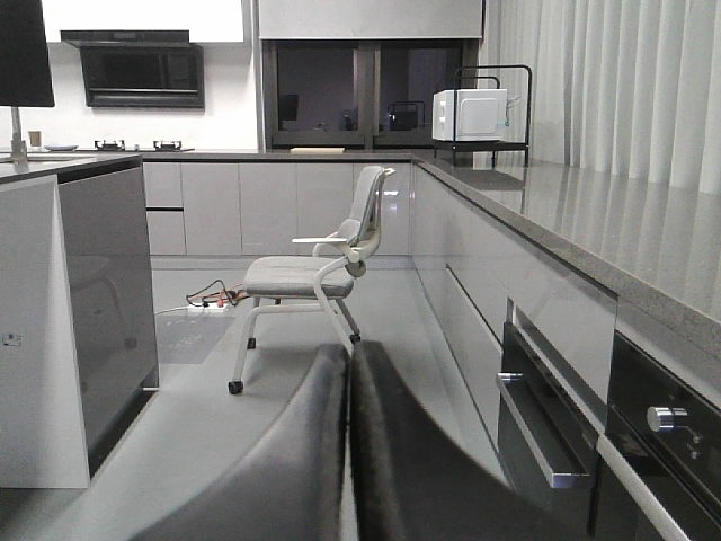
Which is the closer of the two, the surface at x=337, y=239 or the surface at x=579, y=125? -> The surface at x=337, y=239.
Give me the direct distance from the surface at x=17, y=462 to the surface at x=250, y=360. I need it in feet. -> Roughly 3.4 feet.
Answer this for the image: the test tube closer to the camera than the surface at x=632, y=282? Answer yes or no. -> Not found.
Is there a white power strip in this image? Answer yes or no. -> Yes.
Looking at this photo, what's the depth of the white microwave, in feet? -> Roughly 8.9 feet.
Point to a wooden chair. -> Wooden chair not visible.
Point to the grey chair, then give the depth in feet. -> x=303, y=281, 7.2 feet
